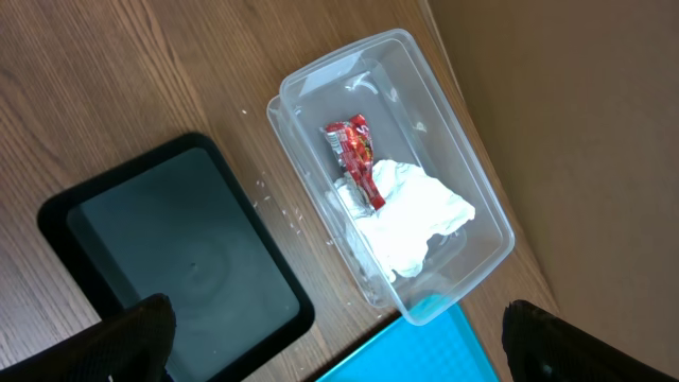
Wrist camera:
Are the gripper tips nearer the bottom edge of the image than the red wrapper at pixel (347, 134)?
yes
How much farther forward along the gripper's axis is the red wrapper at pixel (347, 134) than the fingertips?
38.1 cm
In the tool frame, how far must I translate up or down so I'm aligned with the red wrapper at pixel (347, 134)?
6.2 cm down
